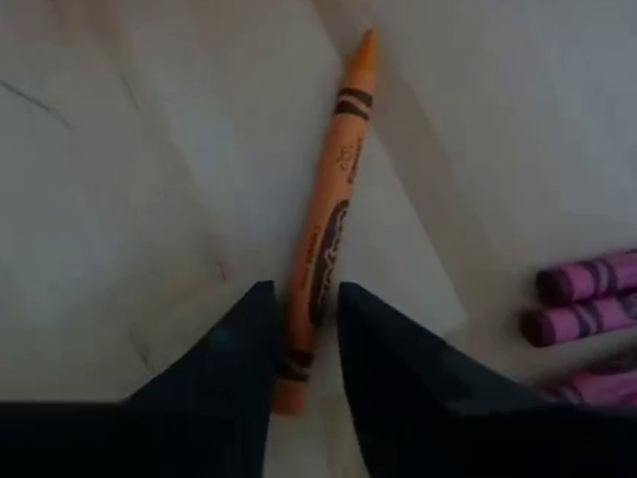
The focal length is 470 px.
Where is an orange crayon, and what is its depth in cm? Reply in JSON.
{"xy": [317, 254], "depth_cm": 10.3}
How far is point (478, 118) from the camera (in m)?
0.11
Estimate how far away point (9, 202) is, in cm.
10.0
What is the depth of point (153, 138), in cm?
10.4
